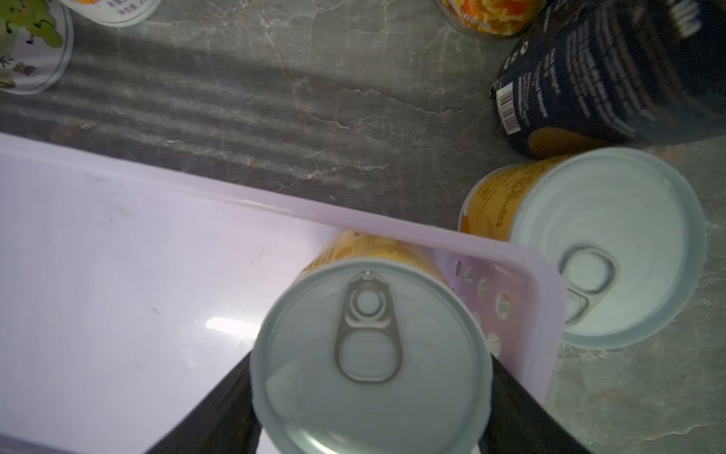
<question>How far away from the viewer does pixel [615, 440] sit (cm)? Tell me briefly.</question>
<answer>17.2 centimeters or so.</answer>
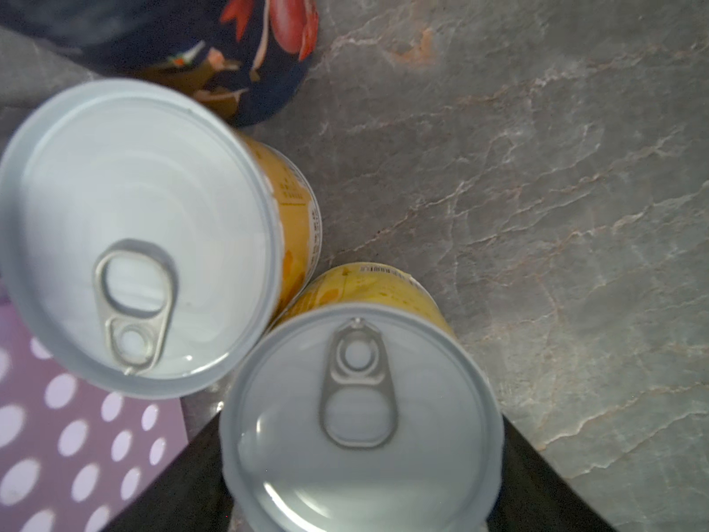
<question>How far away from the viewer does pixel [545, 213] sit (cm)? Tell me briefly.</question>
<answer>12.6 centimeters or so.</answer>
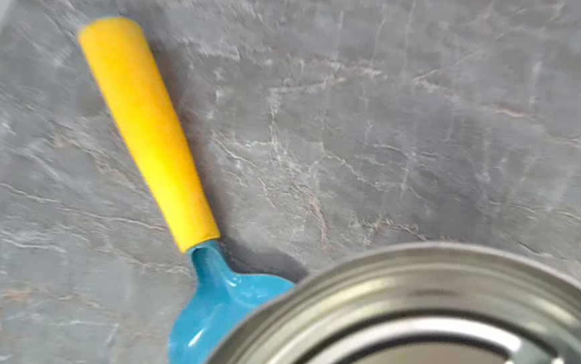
<question>How far away from the viewer does pixel [460, 17] sit (cm)? Tell me briefly.</question>
<answer>21.0 centimeters or so.</answer>
